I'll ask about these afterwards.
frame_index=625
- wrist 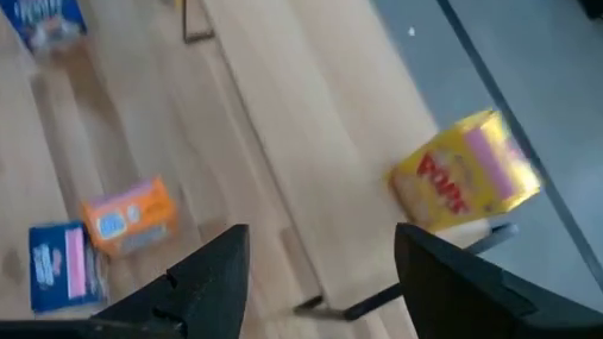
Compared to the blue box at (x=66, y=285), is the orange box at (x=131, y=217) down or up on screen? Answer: up
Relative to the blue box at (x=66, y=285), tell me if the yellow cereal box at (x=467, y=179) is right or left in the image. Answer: right
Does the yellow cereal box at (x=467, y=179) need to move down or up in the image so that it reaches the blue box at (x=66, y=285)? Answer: down
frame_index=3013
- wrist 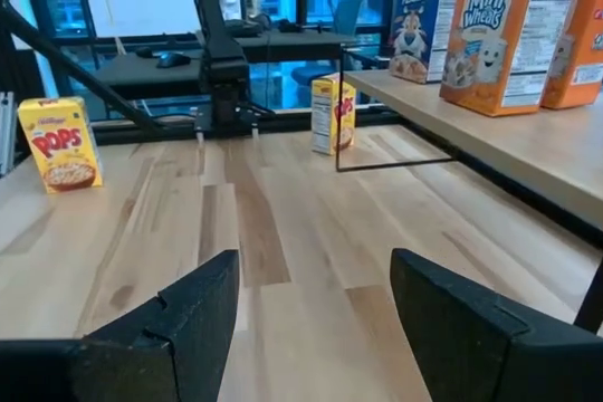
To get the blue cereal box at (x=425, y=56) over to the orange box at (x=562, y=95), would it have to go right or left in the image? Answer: right
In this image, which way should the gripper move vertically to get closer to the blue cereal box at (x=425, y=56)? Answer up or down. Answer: up
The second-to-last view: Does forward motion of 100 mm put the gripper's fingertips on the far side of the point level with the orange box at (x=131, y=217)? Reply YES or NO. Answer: NO
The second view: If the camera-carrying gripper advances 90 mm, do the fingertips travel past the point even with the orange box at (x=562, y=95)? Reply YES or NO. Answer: NO
